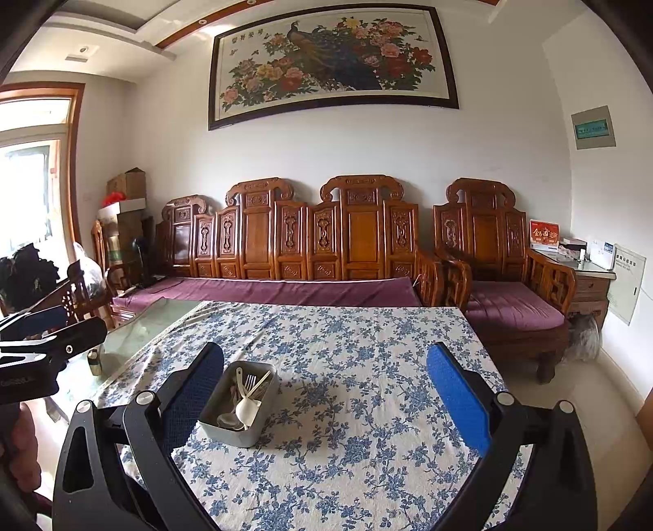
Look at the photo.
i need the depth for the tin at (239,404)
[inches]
16.8in
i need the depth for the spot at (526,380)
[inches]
35.8in
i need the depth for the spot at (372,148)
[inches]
57.1in
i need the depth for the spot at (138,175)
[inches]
67.9in
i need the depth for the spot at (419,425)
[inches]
16.0in
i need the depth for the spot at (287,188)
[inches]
62.4in
